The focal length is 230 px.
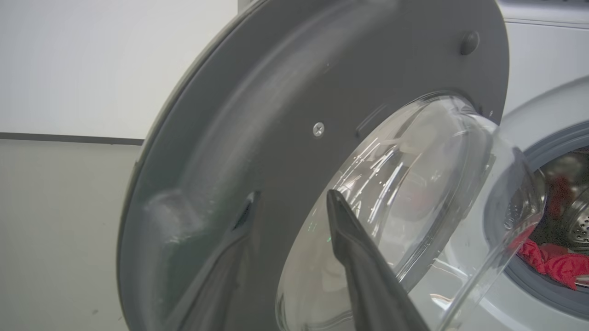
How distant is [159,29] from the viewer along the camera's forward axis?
2.385 feet

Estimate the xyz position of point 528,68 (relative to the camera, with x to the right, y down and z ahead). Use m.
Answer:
(0.326, -0.131, 0.295)

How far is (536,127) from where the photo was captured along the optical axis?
316 mm

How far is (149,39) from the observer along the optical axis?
0.742 metres

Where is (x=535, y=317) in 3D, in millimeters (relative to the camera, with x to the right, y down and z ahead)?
(442, 287, 377)

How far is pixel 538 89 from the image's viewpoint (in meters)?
0.294

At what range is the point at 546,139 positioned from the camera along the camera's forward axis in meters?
0.313

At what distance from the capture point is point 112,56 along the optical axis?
2.522ft

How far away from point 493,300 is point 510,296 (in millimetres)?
30

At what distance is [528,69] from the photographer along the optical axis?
0.295 m

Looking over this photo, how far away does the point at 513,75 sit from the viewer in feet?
1.006

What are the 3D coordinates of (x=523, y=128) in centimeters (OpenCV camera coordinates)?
(34.9, -5.1, 32.8)

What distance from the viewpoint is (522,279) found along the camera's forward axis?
1.246 feet
